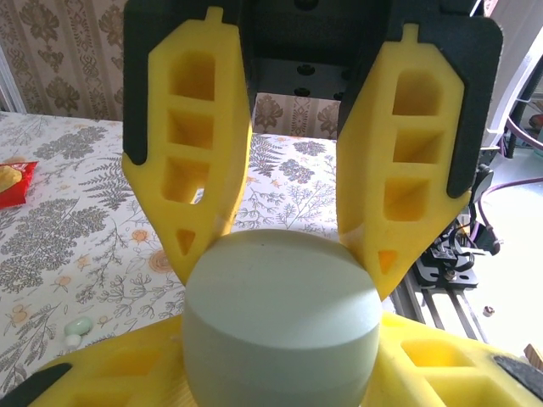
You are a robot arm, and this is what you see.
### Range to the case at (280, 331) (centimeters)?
Estimated at 5.6 centimeters.

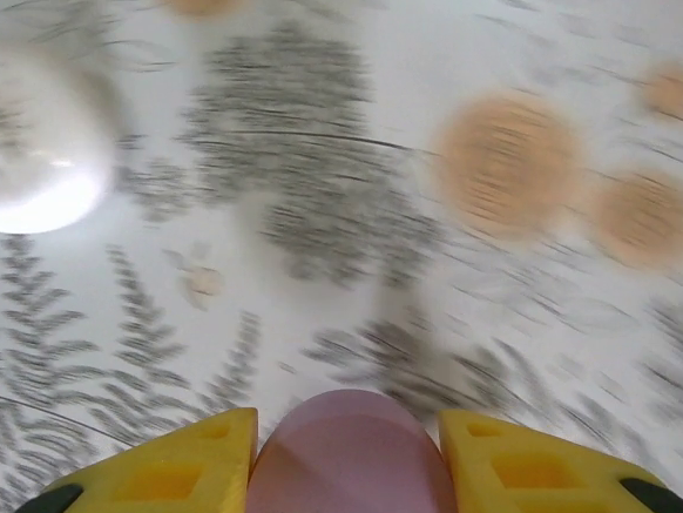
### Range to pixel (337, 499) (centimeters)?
Estimated at 7.6 centimeters.

